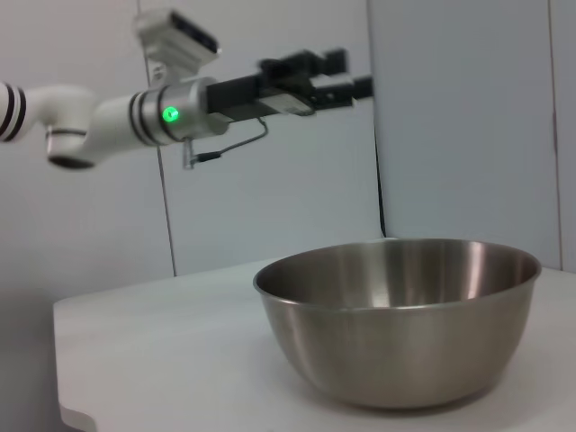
**Question:** Depth to the desk @ (163, 352), please. Measure in centimetres. Digits only.
**Answer:** 55.6

**Question:** Guess how far the spot at pixel (236, 237) is from the lens. Measure in centimetres. Digits only.
**Answer:** 93.9

**Question:** From this vantage point, how far off is the spot at pixel (164, 292)? Measure in centimetres. Digits only.
**Answer:** 81.1

**Question:** Give the pixel coordinates of the bowl.
**Answer:** (396, 315)

